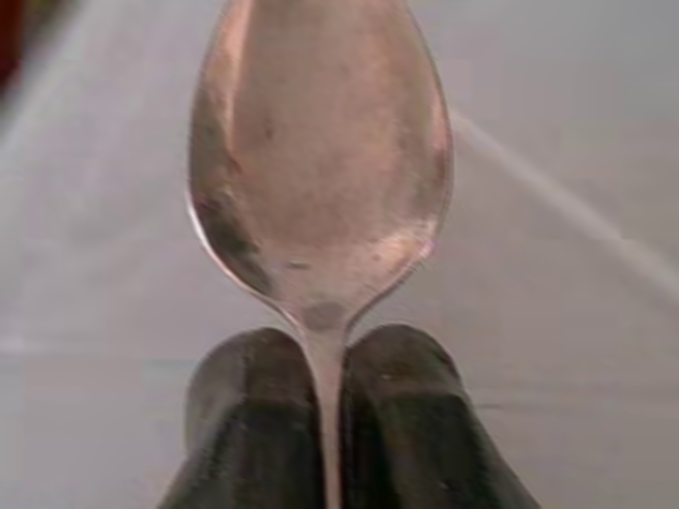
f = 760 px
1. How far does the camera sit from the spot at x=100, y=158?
Roughly 179 millimeters.
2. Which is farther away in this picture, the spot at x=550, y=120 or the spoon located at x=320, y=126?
The spot at x=550, y=120.
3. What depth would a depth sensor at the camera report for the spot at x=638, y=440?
Roughly 116 millimeters.
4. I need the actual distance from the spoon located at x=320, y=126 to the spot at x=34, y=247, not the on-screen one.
Roughly 75 millimeters.
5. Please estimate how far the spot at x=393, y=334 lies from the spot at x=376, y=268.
Roughly 22 millimeters.
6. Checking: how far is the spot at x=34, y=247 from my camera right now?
Roughly 159 millimeters.
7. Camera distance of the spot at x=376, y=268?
Roughly 119 millimeters.
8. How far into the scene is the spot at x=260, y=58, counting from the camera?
Roughly 124 millimeters.
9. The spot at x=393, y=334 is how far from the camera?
Roughly 99 millimeters.
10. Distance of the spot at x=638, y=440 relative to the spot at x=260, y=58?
Roughly 83 millimeters.
